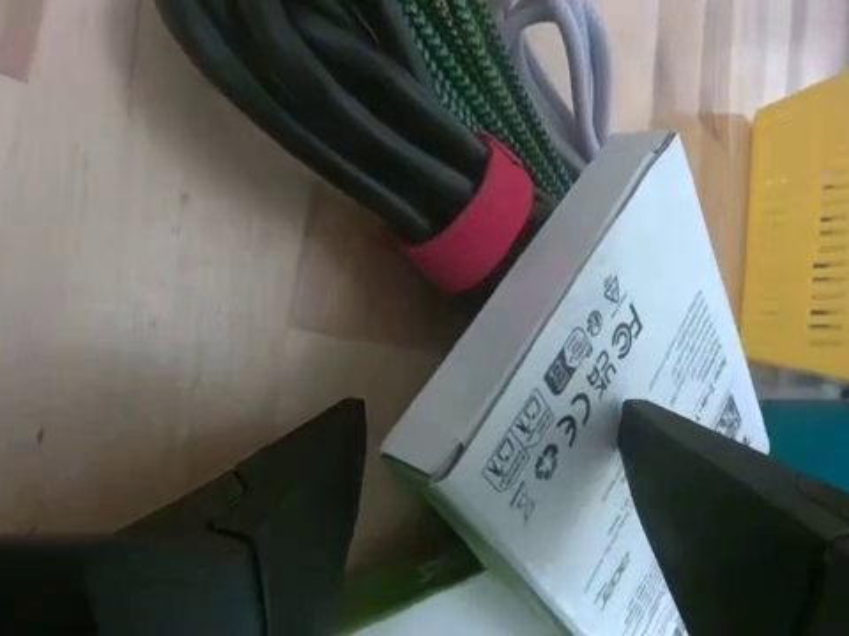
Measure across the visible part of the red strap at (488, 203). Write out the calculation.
Physical size: about 2.5 cm
Edges: (437, 284), (517, 159)
Size in the image = sqrt((517 - 437)^2 + (284 - 159)^2) = 148 px
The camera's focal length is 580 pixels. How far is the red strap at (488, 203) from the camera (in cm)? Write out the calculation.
Depth = focal length * physical size / size in the image = 580 * 2.5 / 148 = 9.8 cm
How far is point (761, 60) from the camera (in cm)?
29.8
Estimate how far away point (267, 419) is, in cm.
9.8
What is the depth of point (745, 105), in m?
0.280
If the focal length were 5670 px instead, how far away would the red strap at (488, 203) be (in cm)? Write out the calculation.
Depth = focal length * physical size / size in the image = 5670 * 2.5 / 148 = 95.8 cm
